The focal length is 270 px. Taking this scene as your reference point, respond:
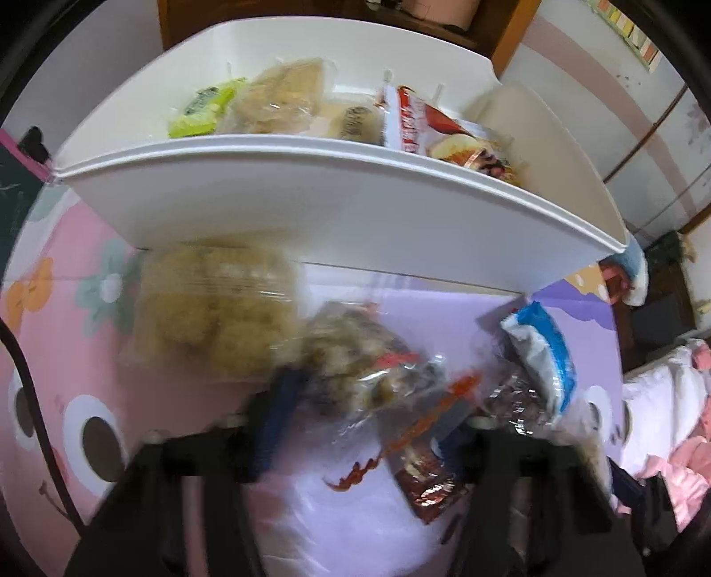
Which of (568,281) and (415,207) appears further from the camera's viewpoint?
(568,281)

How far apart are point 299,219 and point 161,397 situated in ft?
0.38

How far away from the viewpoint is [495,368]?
0.14m

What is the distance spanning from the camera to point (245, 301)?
0.361 ft

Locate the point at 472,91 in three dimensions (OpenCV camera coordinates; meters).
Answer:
(0.131, -0.230, 0.213)

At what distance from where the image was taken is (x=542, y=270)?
126 millimetres

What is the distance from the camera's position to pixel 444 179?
7.6 cm

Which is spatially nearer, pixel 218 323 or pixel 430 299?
pixel 218 323

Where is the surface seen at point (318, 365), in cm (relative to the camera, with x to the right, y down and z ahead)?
(-1.4, 2.5, 10.5)

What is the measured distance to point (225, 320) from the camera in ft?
0.34

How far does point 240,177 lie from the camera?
8.0 centimetres

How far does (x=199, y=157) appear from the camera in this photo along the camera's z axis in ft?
0.23

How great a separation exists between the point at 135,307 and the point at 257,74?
0.672 ft

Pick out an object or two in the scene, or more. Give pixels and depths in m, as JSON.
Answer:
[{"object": "white bin", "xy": [310, 195], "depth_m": 0.090}]

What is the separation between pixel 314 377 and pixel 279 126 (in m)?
0.15

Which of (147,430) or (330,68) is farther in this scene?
(330,68)

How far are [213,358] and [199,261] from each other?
1.72 inches

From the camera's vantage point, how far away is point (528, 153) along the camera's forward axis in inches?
6.82
